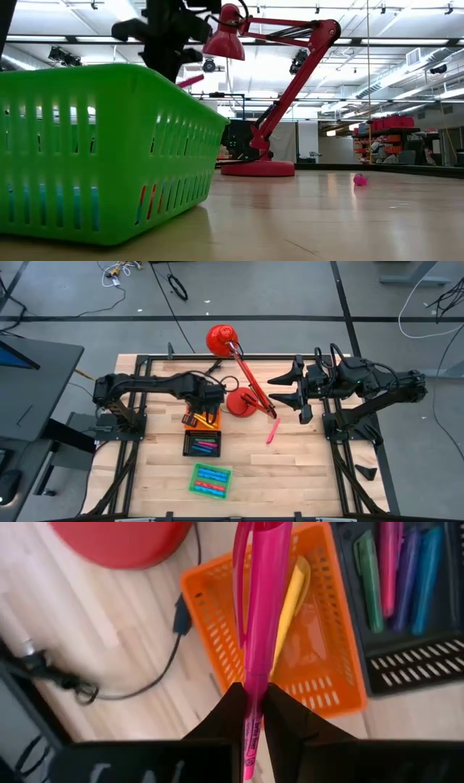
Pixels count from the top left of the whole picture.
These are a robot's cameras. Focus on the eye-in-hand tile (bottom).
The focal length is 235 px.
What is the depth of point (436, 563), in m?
0.188
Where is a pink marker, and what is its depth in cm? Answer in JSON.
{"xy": [258, 616], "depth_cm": 7.9}
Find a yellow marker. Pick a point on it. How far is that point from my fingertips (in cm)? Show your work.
Where the fingertips would meet: at (255, 695), depth ~ 11.0 cm
Yellow marker: at (291, 598), depth ~ 21.4 cm
Forward = object depth - fingertip depth = 21.4 - 11.0 = 10.4 cm
Right of the fingertips ~ 4.3 cm
Down from the fingertips ~ -7.0 cm
Distance = sqrt(forward**2 + right**2 + down**2) = sqrt(10.4**2 + 4.3**2 + (-7.0)**2) = 13.3 cm
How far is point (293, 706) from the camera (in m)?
0.079
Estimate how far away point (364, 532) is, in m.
0.195
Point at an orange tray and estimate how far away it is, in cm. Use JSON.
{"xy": [318, 667], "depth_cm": 24.3}
